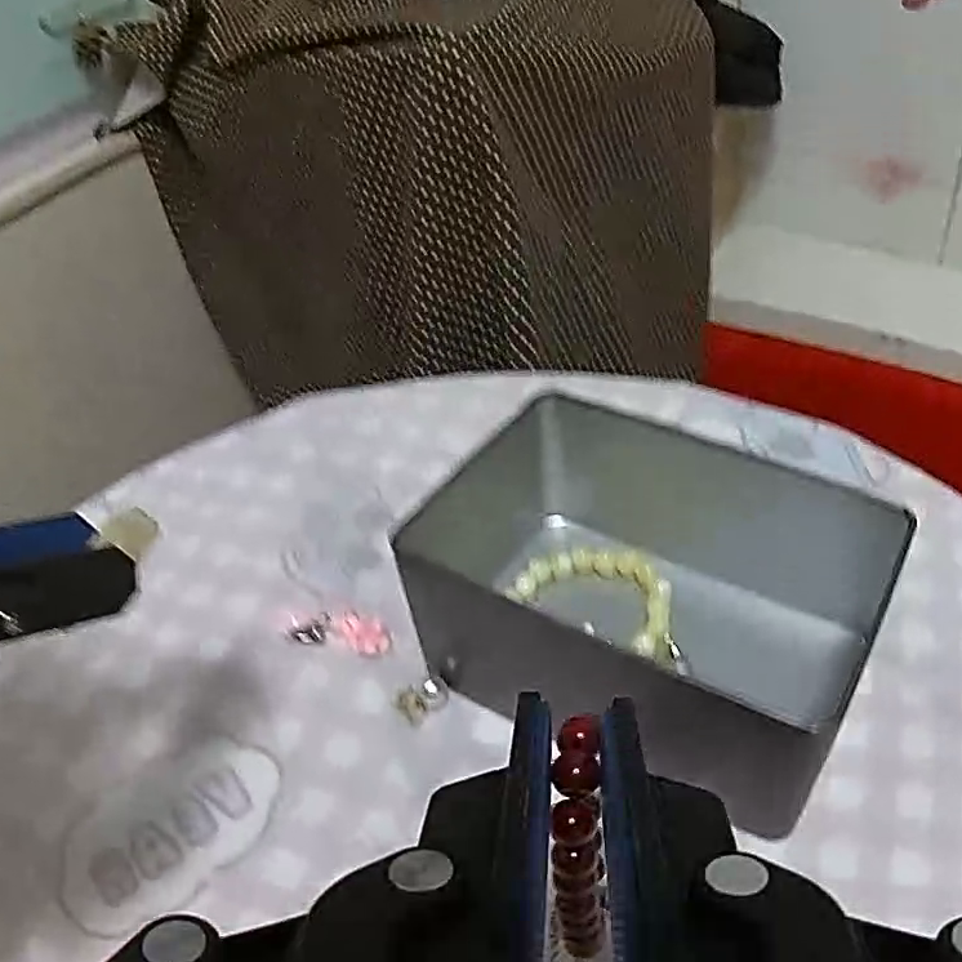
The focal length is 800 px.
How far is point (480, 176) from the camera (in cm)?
62.6
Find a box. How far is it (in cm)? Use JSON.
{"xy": [782, 564], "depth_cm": 28.4}
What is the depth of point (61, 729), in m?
0.27
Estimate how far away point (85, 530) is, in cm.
19.5
